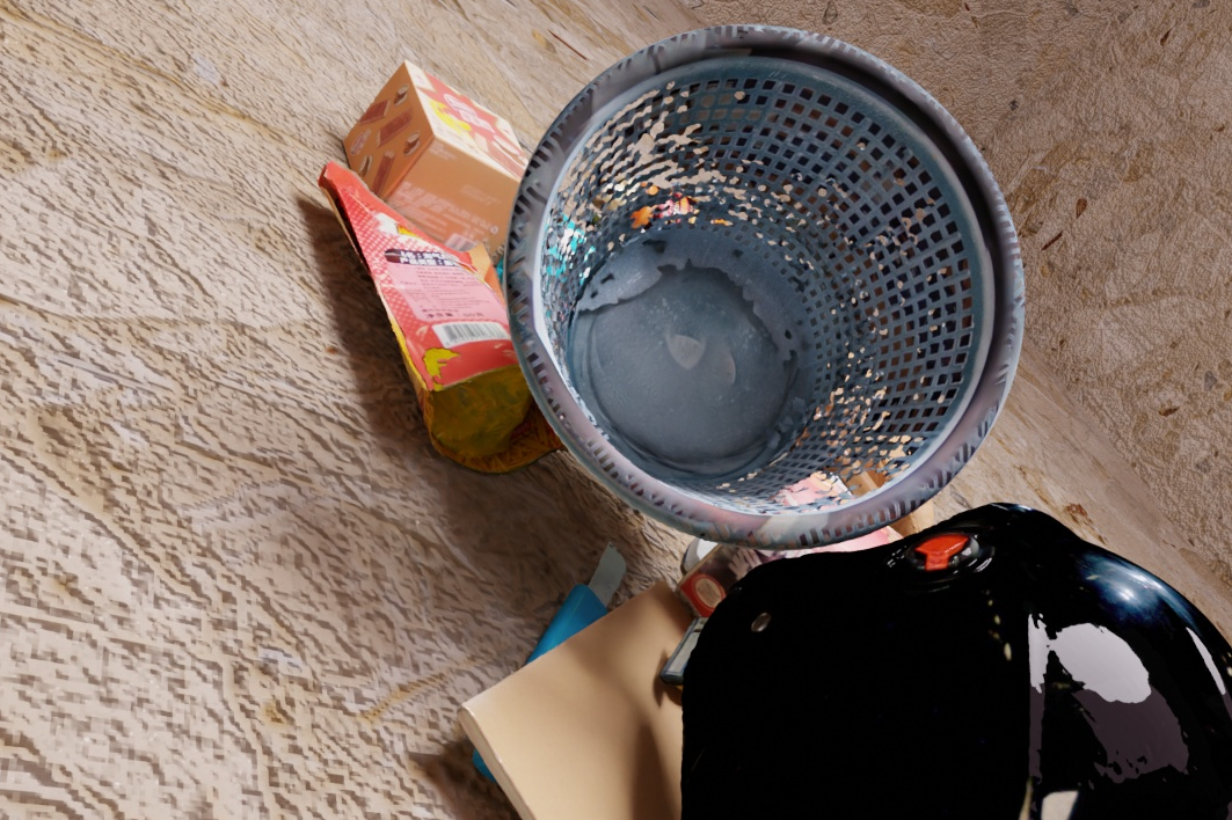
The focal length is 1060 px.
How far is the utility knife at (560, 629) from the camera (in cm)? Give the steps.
Edges: (620, 554), (476, 769)
True size across the line of sight ≈ 12.7 cm
Size in the image = √((620 − 476)² + (769 − 554)²) = 259 px
Depth = focal length × true size / size in the image = 1060 × 12.7 / 259 = 52.0 cm
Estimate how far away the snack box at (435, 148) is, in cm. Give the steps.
Edges: (350, 129), (507, 230)
True size across the line of sight ≈ 12.9 cm
Size in the image = √((507 − 350)² + (230 − 129)²) = 187 px
Depth = focal length × true size / size in the image = 1060 × 12.9 / 187 = 73.1 cm
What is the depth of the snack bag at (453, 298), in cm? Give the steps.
Edges: (346, 169), (480, 472)
True size across the line of sight ≈ 19.5 cm
Size in the image = √((480 − 346)² + (472 − 169)²) = 331 px
Depth = focal length × true size / size in the image = 1060 × 19.5 / 331 = 62.4 cm
